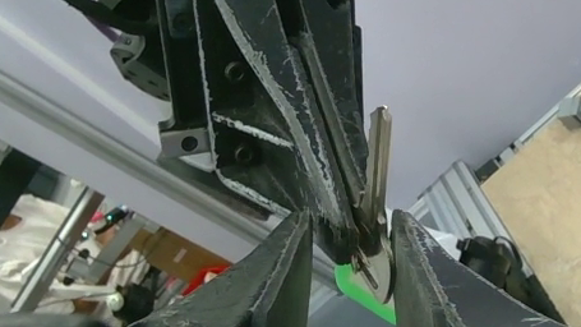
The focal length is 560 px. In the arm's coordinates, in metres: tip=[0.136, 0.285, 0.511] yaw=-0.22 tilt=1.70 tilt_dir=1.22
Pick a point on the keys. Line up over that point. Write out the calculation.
Keys: at (378, 157)
Spot straight below the gripper: (345, 251)
Gap right in the picture: about 0.020 m
Gap up in the picture: about 0.015 m
Picture right, in the arm's axes = (cos(yaw), sin(yaw)) = (cos(-0.22), sin(-0.22)) = (0.976, -0.218)
Picture up, in the arm's axes = (-sin(yaw), cos(yaw)) = (0.218, 0.976)
Move = gap right * picture right + gap up * picture up = 0.020 * (0.976, -0.218) + 0.015 * (0.218, 0.976) = (0.023, 0.010) m
New position = tip + move = (0.136, 0.285) + (0.023, 0.010) = (0.159, 0.295) m
Distance to move = sqrt(0.023^2 + 0.010^2) = 0.025 m
Already lined up (within 0.02 m)? 0.025 >= 0.02, so no
